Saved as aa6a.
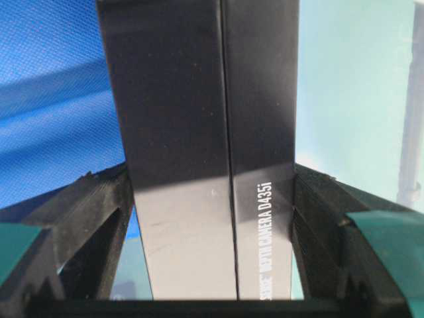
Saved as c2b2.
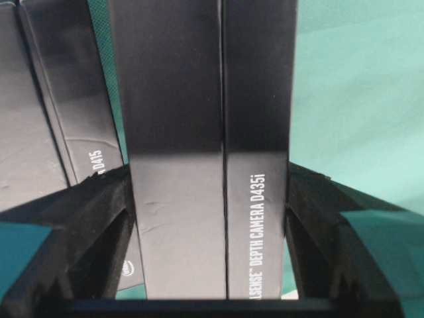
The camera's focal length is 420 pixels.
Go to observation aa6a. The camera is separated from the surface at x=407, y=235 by 90mm.
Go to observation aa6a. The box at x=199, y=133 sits 127mm from the camera.
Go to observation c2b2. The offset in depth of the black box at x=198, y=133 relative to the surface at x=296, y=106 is -165mm.
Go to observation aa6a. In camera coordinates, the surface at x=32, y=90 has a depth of 193mm.
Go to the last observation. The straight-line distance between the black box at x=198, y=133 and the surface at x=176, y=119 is 8mm.
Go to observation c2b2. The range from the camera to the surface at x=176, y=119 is 133mm.
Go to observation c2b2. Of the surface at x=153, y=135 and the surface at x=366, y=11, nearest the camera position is the surface at x=153, y=135.
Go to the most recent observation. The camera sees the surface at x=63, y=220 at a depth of 104mm.
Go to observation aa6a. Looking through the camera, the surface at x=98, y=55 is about 192mm away.
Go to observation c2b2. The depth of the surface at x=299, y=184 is 135mm.
